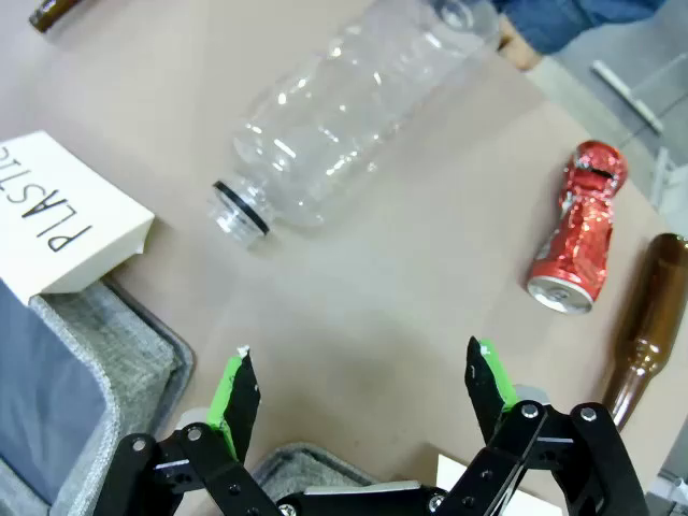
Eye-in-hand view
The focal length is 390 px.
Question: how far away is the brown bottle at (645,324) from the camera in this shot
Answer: 223 millimeters

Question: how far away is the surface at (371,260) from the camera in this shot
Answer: 249 millimeters

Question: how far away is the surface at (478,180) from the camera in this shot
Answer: 256 millimeters

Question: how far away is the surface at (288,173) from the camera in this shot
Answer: 258 millimeters

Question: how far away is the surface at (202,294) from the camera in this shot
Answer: 247 millimeters

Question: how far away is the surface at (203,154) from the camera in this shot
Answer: 261 millimeters

